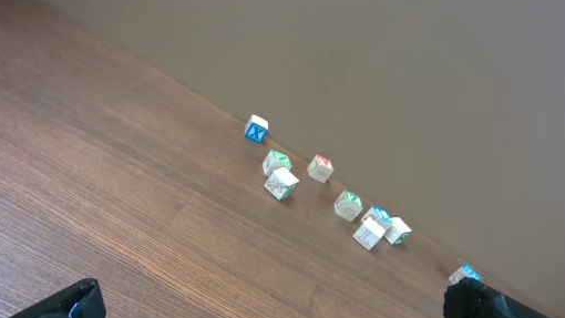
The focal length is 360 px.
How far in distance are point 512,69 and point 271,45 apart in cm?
36.5

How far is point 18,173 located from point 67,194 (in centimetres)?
4.1

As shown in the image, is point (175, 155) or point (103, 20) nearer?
point (175, 155)

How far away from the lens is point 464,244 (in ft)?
2.175

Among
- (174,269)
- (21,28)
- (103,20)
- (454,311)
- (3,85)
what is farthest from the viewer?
(103,20)

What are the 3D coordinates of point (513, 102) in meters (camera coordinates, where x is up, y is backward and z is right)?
(0.087, -0.553, 0.356)

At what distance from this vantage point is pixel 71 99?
0.421 m

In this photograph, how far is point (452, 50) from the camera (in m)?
0.539

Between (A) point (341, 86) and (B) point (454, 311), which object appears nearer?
(B) point (454, 311)

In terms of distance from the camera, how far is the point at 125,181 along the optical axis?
359 mm

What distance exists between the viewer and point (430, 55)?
0.548m

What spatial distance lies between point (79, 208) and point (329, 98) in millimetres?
415

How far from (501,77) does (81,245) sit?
0.586m

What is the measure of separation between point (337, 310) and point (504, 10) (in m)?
0.468

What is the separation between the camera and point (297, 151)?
2.122 ft

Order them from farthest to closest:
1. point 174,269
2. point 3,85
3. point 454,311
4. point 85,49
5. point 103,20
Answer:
1. point 103,20
2. point 85,49
3. point 3,85
4. point 174,269
5. point 454,311

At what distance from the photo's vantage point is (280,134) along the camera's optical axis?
2.100ft

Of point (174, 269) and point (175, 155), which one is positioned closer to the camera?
point (174, 269)

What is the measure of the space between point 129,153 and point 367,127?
38.0cm

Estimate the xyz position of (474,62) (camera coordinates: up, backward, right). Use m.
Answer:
(0.144, -0.541, 0.288)

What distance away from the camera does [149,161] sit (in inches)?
16.01

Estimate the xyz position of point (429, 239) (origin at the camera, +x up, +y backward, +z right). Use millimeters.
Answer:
(-149, -656, 270)

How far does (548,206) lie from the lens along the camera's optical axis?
1.992 feet
